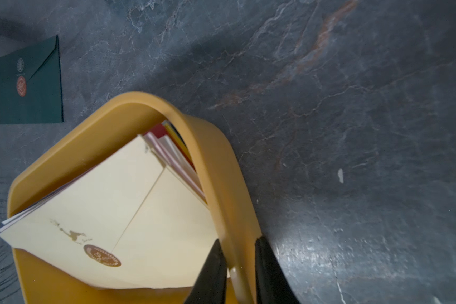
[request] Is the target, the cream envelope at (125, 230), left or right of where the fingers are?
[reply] The cream envelope at (125, 230)? left.
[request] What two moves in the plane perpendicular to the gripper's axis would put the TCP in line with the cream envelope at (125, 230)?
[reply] Move the gripper 88 millimeters left and 25 millimeters down.
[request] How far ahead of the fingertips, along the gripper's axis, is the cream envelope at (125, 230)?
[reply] Around 29 millimeters forward.
